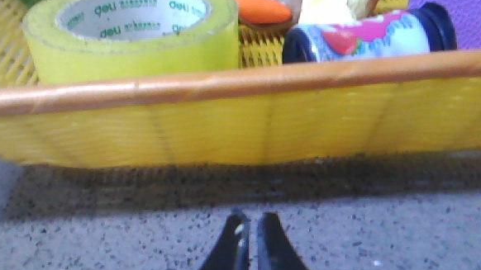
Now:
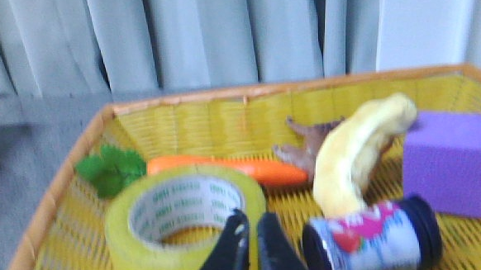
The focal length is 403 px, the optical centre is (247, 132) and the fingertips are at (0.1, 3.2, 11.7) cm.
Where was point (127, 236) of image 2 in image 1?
[52, 28]
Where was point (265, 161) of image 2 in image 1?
out of view
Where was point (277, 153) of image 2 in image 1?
out of view
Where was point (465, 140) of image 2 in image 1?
out of view
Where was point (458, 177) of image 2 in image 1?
[475, 3]
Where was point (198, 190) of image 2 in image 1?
[155, 9]
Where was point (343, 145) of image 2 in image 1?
out of view
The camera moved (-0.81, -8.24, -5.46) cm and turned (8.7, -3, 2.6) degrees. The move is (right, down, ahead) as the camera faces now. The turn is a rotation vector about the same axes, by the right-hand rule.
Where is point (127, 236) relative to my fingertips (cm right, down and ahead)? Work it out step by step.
In image 1: (52, 28)
Lens distortion: small
Without the rotation = (52, 28) rotated by (-8.7, 3, -2.6) degrees = (79, 101)
Shift in y = 101 − 236 = -135 px
Pixels from centre = 101 − 132 = -31 px
Depth = (focal length × move down − pixels from centre × move ahead) / shift = (403 × (-8.24) − (-31) × (-5.46)) / (-135) = (-3320.72 − 169.26) / (-135) = -3489.98 / (-135) = 25.9 cm
Right of the camera = (x − centre x) × depth / focal length = (127 − 247) × 25.9 / 403 = -7.7 cm
Down from the camera = (y − centre y) × depth / focal length = (236 − 132) × 25.9 / 403 = 6.7 cm
Offset = (right, down, depth) − fingertips = (-7.7, 6.7, 25.9) − (0.1, 3.2, 11.7) = (-7.8, 3.5, 14.2) cm
Between the fingers? no
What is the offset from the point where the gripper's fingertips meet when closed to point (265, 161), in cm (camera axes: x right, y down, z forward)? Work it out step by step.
In image 1: out of view, so can't triangulate
Depth by eye ≈ 36.7 cm
Right of the camera = (x − centre x) × depth / focal length = (265 − 247) × 36.7 / 403 = 1.6 cm
Down from the camera = (y − centre y) × depth / focal length = (161 − 132) × 36.7 / 403 = 2.6 cm
Offset = (right, down, depth) − fingertips = (1.6, 2.6, 36.7) − (0.1, 3.2, 11.7) = (1.5, -0.6, 25.0) cm
Between the fingers? no
